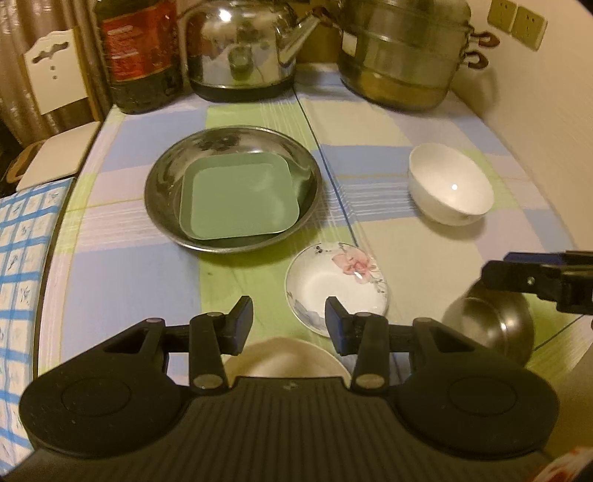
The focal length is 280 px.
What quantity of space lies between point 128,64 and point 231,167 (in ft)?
0.945

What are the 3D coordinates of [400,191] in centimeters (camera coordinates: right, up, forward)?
(15.4, 6.1, 36.0)

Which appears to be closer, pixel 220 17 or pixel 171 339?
pixel 171 339

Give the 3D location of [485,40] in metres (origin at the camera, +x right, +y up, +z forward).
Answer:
(0.380, 0.377, 0.330)

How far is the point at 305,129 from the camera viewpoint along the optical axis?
17.00 inches

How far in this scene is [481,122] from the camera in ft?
1.692

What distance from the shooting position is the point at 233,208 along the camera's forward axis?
1.071 ft

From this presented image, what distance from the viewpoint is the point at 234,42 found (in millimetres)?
389

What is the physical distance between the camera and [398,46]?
37.2cm

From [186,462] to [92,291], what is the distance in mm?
297

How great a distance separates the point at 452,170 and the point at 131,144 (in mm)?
501

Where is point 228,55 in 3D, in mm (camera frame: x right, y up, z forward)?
(-108, 316, 405)

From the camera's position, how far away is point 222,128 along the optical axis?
1.205ft

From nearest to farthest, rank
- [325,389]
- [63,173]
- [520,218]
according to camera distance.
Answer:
[325,389] < [520,218] < [63,173]

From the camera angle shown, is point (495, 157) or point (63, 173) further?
point (63, 173)

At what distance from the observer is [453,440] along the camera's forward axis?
3.5 centimetres

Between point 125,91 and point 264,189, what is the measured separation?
13.78 inches

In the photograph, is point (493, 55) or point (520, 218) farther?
point (493, 55)

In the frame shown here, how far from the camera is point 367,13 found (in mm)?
353

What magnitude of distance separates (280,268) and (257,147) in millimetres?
183

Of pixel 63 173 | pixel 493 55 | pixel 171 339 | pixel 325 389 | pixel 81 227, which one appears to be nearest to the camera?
pixel 325 389

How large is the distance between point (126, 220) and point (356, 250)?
11.04 inches

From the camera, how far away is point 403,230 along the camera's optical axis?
323 mm
